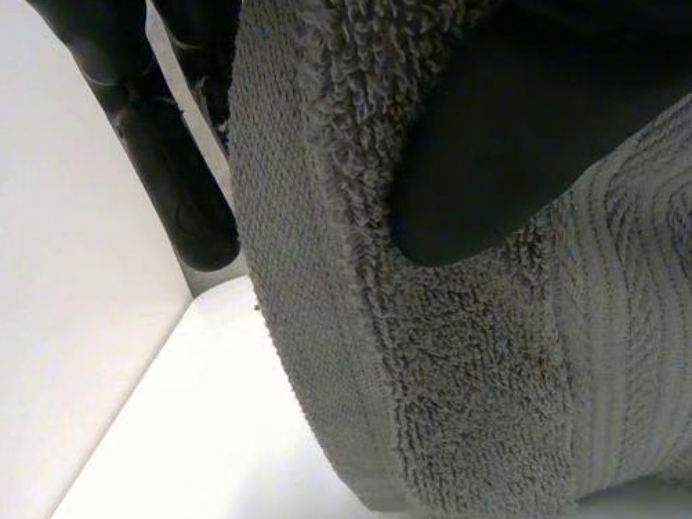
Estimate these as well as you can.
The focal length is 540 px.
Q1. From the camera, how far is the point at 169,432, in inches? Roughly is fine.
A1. around 15 in

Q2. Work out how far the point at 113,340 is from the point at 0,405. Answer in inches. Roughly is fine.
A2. around 6 in

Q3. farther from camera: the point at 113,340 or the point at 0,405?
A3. the point at 113,340

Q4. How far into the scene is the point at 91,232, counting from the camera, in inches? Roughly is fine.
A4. around 19 in

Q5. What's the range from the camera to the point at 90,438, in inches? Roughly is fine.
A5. around 16 in

